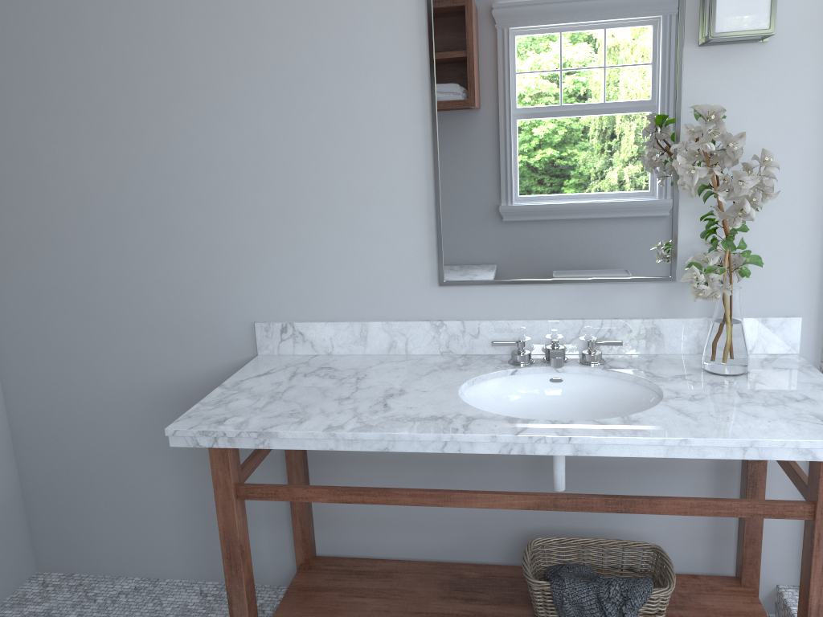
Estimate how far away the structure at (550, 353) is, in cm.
210.5
